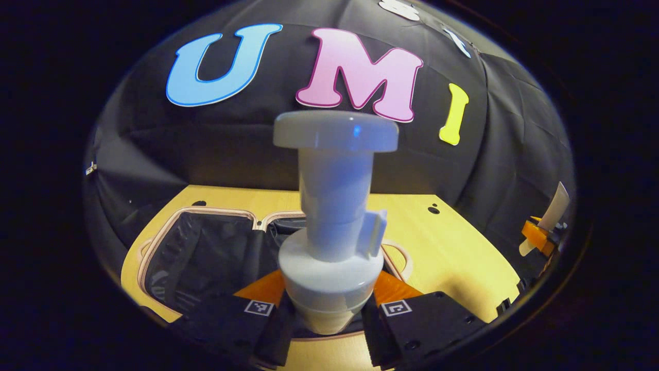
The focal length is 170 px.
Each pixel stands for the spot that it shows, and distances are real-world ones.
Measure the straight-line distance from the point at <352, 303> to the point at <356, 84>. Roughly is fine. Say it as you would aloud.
forty-seven centimetres
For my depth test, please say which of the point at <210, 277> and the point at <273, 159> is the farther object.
the point at <273, 159>
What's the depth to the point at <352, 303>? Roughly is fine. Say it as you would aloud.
seven centimetres
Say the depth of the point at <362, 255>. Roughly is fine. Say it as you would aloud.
seven centimetres
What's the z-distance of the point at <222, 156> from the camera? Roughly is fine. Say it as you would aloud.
forty-one centimetres
